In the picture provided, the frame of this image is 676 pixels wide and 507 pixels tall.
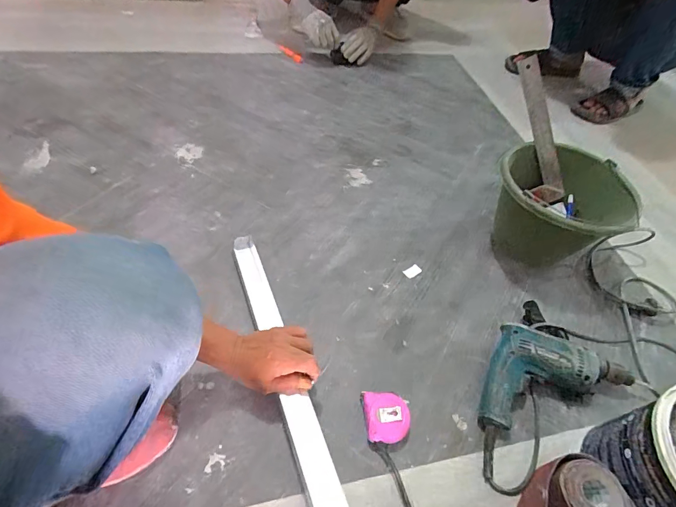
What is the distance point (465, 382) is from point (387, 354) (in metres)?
0.131

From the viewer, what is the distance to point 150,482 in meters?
0.490

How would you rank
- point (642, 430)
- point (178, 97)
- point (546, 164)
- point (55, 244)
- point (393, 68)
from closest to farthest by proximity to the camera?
point (55, 244)
point (642, 430)
point (546, 164)
point (178, 97)
point (393, 68)

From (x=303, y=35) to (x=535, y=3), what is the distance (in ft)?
2.454

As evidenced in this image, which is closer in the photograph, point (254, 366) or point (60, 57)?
point (254, 366)

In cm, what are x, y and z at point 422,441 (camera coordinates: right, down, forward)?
(12.3, 27.4, 54.6)

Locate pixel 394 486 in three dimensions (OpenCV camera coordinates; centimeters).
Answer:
(7.6, 31.7, 50.9)

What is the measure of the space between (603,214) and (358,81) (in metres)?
0.762

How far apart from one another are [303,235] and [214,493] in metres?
0.460

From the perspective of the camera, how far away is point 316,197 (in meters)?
0.838

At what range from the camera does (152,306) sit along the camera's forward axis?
19.9 centimetres

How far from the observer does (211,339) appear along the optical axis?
1.642ft

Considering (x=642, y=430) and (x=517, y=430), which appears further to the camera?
(x=517, y=430)

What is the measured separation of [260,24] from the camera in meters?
1.293

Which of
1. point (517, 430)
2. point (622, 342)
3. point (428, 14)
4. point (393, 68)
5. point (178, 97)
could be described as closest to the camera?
point (517, 430)

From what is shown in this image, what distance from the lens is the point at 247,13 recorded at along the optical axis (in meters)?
1.298

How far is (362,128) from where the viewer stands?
1006mm

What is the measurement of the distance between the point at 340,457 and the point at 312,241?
396 mm

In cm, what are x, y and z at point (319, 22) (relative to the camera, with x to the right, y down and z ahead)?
(-5.3, -65.9, 107.1)

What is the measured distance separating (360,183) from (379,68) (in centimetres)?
57.5

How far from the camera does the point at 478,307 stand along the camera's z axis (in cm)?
69.8

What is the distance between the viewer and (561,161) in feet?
2.439

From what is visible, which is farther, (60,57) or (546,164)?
(60,57)
